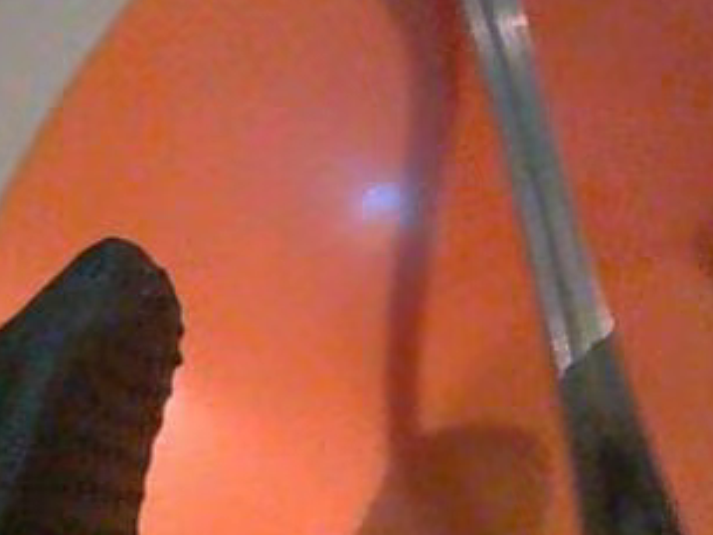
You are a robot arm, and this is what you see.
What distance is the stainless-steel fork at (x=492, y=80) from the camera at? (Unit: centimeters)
12.1 centimeters
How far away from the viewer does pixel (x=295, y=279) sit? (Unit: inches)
5.4 inches
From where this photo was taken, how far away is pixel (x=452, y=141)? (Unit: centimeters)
13.7 centimeters
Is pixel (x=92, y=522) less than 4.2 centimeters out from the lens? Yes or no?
no
